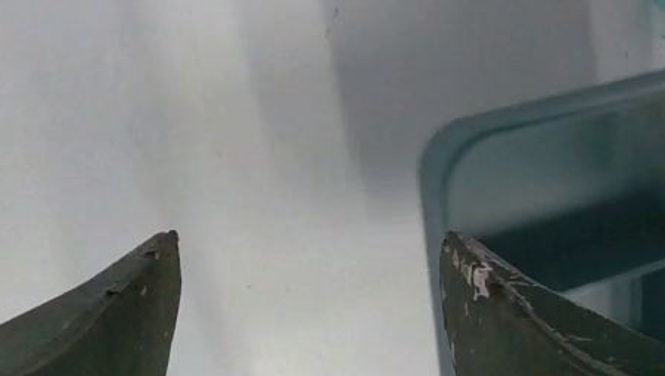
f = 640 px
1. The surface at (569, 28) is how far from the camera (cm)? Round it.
35 cm.
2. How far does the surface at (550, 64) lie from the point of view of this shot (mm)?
349 mm.
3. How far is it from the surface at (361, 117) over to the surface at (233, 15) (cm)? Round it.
8 cm.
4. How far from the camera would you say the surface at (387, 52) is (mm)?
323 mm.
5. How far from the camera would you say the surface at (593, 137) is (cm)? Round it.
25 cm.
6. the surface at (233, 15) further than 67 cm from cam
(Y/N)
N.
